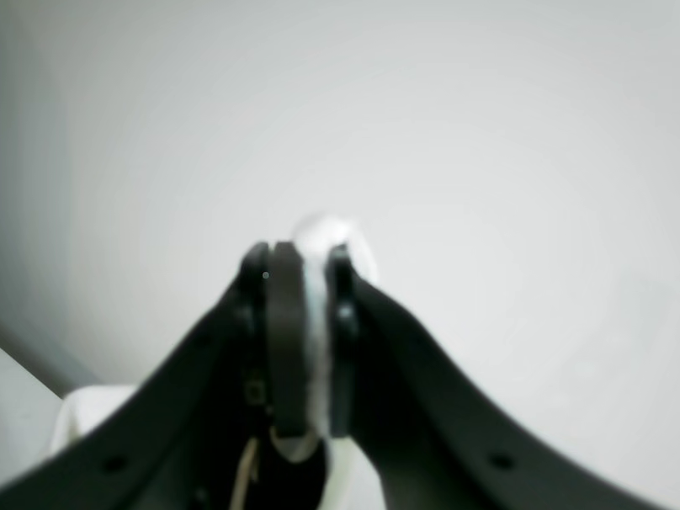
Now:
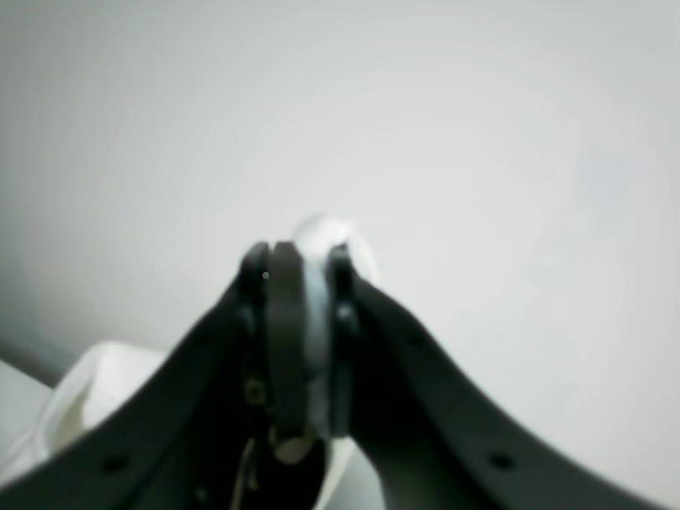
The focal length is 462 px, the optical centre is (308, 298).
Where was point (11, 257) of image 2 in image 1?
[58, 276]
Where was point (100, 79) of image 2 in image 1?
[177, 130]
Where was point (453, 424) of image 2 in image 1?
on the gripper
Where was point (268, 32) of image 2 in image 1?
[343, 115]
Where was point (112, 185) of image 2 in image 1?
[169, 226]
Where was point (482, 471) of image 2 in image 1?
on the gripper
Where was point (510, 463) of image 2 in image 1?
on the gripper
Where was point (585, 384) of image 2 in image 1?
out of view
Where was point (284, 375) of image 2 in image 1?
on the gripper
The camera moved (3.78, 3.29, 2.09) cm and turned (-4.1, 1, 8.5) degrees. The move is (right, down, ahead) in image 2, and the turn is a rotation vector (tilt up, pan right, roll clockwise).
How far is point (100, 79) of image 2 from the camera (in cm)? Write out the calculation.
Match in image 1: (177, 130)
Lens distortion: small
Corrected for the turn = (177, 130) rotated by (4.1, -1, -8.5) degrees = (138, 113)
Disparity in x = 138 - 100 = 38 px
Pixels from centre = 138 - 308 = -170 px
Depth = (focal length × move right - pixels from centre × move ahead) / disparity = (462 × 3.78 - (-170) × 2.09) / 38 = (1746.36 - (-355.3)) / 38 = 2101.66 / 38 = 55.3 cm
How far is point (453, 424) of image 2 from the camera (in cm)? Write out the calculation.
Match in image 1: it moves with the camera, so can't triangulate
Depth ≈ 6.4 cm
